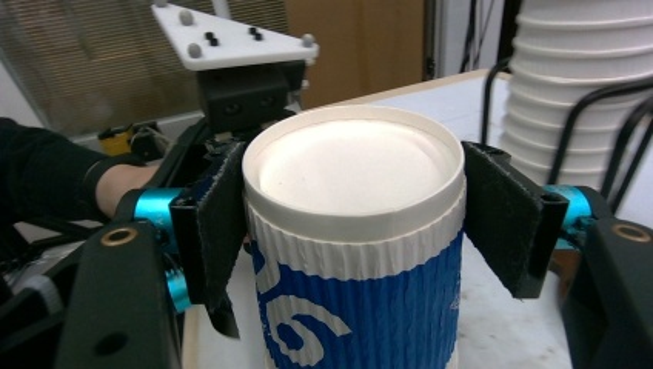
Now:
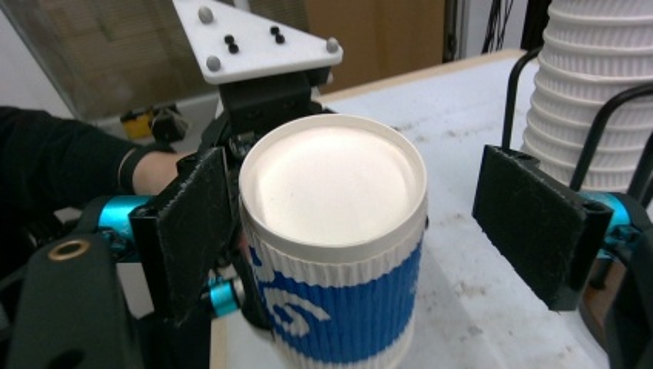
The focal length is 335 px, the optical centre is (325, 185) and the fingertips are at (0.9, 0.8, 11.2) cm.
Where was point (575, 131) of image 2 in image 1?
[547, 133]
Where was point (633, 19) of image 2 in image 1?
[597, 23]
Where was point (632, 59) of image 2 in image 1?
[597, 61]
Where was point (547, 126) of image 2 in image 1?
[522, 130]
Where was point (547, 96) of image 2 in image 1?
[521, 100]
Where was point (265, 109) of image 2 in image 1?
[244, 104]
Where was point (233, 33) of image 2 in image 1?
[213, 30]
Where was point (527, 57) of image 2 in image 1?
[499, 66]
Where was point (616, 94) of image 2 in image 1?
[584, 96]
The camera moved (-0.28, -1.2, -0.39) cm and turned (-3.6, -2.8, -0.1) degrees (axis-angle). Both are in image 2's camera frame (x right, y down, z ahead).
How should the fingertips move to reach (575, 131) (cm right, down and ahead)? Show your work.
In image 1: (547, 133)
Lens distortion: small
Without the rotation = (547, 133) rotated by (3.6, 2.8, 0.1) degrees = (574, 109)
Shift in y = 109 − 131 = -22 px
Pixels from centre = 109 − 185 = -76 px
Depth = (focal length × move down − pixels from centre × move ahead) / shift = (335 × (-1.2) − (-76) × (-0.39)) / (-22) = (-402 − 29.64) / (-22) = -431.64 / (-22) = 19.6 cm
Right of the camera ≈ 14.8 cm
Down from the camera ≈ -3.2 cm
Offset = (right, down, depth) − fingertips = (14.8, -3.2, 19.6) − (0.9, 0.8, 11.2) = (13.9, -4.0, 8.4) cm
Would closing now pinch that exact spot? no
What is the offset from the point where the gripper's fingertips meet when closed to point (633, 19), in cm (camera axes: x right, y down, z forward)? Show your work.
In image 1: (597, 23)
Lens distortion: small
Without the rotation = (597, 23) rotated by (3.6, 2.8, 0.1) degrees = (636, -11)
Shift in y = -11 − 19 = -30 px
Pixels from centre = -11 − 185 = -196 px
Depth = (focal length × move down − pixels from centre × move ahead) / shift = (335 × (-1.2) − (-196) × (-0.39)) / (-30) = (-402 − 76.44) / (-30) = -478.44 / (-30) = 15.9 cm
Right of the camera = (x − centre x) × depth / focal length = (633 − 325) × 15.9 / 335 = 14.6 cm
Down from the camera = (y − centre y) × depth / focal length = (19 − 185) × 15.9 / 335 = -7.9 cm
Offset = (right, down, depth) − fingertips = (14.6, -7.9, 15.9) − (0.9, 0.8, 11.2) = (13.7, -8.7, 4.7) cm
Would closing now pinch that exact spot? no
